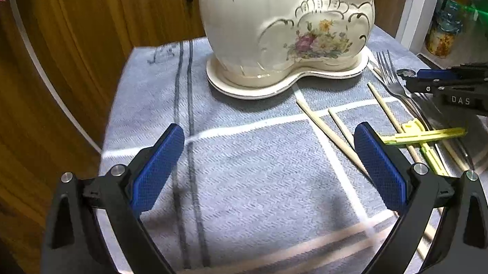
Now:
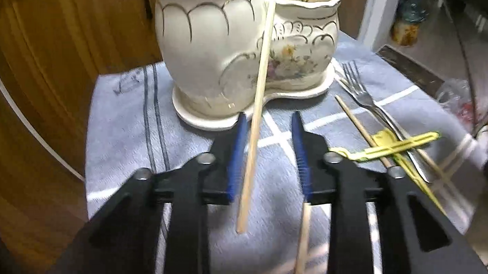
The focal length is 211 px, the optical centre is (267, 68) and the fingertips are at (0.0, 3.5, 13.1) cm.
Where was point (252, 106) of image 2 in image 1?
[285, 79]
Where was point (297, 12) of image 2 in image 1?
out of view
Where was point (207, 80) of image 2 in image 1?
[246, 43]
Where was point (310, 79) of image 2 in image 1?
[345, 60]
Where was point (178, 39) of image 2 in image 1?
out of view
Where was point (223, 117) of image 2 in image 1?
[256, 87]
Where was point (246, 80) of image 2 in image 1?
[282, 49]
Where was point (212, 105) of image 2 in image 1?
[246, 74]
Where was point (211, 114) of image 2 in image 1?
[244, 84]
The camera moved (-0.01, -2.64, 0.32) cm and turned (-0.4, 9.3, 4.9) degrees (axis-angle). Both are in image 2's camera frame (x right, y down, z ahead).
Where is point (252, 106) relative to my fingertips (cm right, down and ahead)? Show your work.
Match in image 1: (285, 79)
Lens distortion: small
Corrected for the turn = (285, 79) rotated by (0.4, -9.3, -4.9) degrees = (252, 77)
Disparity in y = 77 − 106 = -29 px
Pixels from centre = 77 − 68 = 9 px
Depth = (focal length × move down − pixels from centre × move ahead) / disparity = (211 × (-2.64) − 9 × 0.32) / (-29) = (-557.04 − 2.88) / (-29) = -559.92 / (-29) = 19.3 cm
Right of the camera = (x − centre x) × depth / focal length = (252 − 267) × 19.3 / 211 = -1.4 cm
Down from the camera = (y − centre y) × depth / focal length = (106 − 68) × 19.3 / 211 = 3.5 cm
From the fingertips = (right, down, depth) − fingertips = (-1.4, 3.5, 19.3) − (0.0, 3.5, 13.1) = (-1.4, 0.0, 6.2) cm
Between the fingers? no
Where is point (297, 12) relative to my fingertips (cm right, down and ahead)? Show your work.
Match in image 1: out of view, so can't triangulate
Estimated depth ≈ 16.3 cm
Right of the camera = (x − centre x) × depth / focal length = (297 − 267) × 16.3 / 211 = 2.3 cm
Down from the camera = (y − centre y) × depth / focal length = (12 − 68) × 16.3 / 211 = -4.3 cm
From the fingertips = (right, down, depth) − fingertips = (2.3, -4.3, 16.3) − (0.0, 3.5, 13.1) = (2.3, -7.8, 3.2) cm
Between the fingers? no
